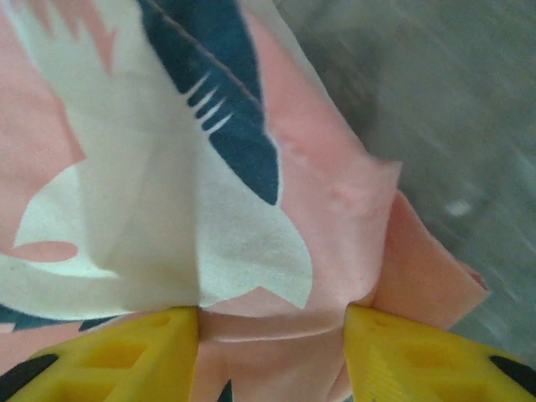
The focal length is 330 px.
Question: Of the two sideways gaps around the shark-print cloth at (182,165), is the gap to the left border the larger one?
Answer: no

Question: If this photo were cut into a left photo and a right photo, which one, left or right, would the shark-print cloth at (182,165) mostly fit into?
Answer: left

